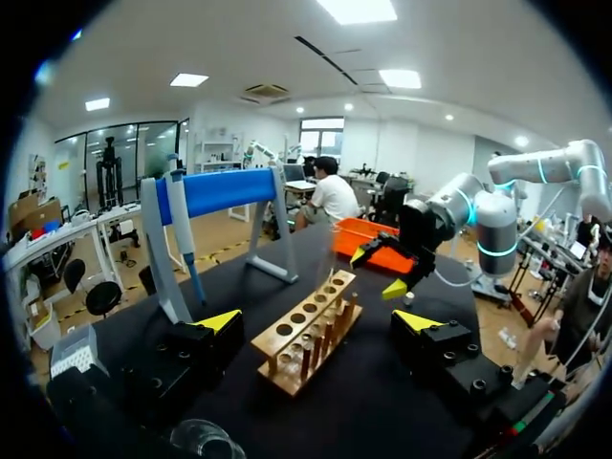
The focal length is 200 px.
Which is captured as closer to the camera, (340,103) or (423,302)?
(423,302)

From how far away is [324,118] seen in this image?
5340 mm

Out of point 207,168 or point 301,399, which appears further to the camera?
point 207,168

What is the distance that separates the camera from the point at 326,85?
3.049 m

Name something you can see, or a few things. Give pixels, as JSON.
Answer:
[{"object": "rack", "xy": [304, 335]}]

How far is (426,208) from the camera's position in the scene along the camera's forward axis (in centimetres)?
31.3

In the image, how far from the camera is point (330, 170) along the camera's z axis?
197.9cm

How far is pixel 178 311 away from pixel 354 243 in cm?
52.2

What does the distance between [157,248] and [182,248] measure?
0.129 ft

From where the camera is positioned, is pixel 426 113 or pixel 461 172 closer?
pixel 426 113

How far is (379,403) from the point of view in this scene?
0.701 feet

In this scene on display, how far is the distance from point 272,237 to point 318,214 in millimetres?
973

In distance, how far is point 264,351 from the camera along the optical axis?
209 millimetres

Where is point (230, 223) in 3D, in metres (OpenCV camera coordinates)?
(-1.404, -0.267, 3.135)

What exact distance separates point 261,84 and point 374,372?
14.260 ft

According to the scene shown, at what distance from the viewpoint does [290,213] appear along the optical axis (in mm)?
2835

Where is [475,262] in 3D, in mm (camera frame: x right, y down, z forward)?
(2539, 366, 2497)

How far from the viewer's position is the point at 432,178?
4.328m
